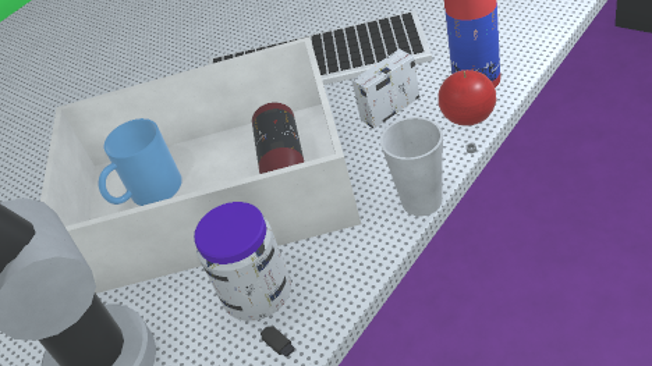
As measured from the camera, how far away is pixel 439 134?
0.856 meters

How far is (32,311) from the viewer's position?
683 mm

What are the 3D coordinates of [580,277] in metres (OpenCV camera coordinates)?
(0.517, 0.192, 1.535)

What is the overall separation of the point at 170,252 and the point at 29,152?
42.2 cm

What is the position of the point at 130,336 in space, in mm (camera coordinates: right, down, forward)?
(-224, 175, 831)

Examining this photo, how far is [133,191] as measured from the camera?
1005 millimetres

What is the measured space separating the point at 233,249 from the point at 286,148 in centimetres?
22.5

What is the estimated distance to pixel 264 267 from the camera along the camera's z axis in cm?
80.1

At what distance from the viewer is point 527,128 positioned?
186.0 cm

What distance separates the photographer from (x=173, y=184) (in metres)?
1.021

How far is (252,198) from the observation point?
0.863 meters

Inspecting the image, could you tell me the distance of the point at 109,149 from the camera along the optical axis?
991mm

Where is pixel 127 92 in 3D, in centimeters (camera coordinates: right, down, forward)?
(-28.5, -13.0, 102.8)

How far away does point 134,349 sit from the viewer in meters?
0.817
